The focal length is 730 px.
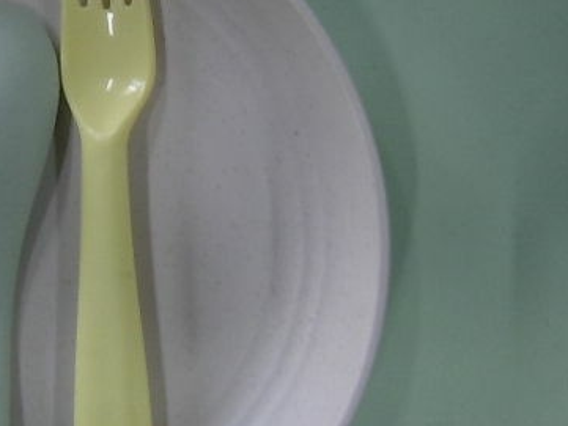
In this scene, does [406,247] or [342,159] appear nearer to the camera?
[342,159]

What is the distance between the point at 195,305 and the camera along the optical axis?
0.672ft

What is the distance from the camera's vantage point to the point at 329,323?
19.3 centimetres

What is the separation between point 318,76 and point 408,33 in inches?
1.44

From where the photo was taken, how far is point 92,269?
0.193 m

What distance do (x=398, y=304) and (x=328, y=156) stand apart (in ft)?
0.164

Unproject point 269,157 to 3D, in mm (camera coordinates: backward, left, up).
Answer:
(-197, 4, 15)

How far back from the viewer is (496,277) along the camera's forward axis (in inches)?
8.29

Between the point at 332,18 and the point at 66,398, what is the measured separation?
131mm

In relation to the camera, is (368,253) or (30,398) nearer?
(368,253)

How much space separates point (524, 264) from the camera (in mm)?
211

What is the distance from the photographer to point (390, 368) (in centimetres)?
21.2

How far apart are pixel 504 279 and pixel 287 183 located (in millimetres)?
67

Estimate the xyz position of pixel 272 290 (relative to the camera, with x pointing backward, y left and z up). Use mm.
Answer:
(-204, 3, -21)

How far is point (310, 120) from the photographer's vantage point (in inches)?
7.41

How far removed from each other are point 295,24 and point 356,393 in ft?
0.300

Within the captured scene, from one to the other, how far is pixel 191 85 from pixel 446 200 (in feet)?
0.252

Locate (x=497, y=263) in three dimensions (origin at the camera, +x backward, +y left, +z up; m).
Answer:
(-0.210, -0.059, -0.014)

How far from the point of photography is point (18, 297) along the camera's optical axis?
20.1 centimetres

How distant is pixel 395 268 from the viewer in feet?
0.685
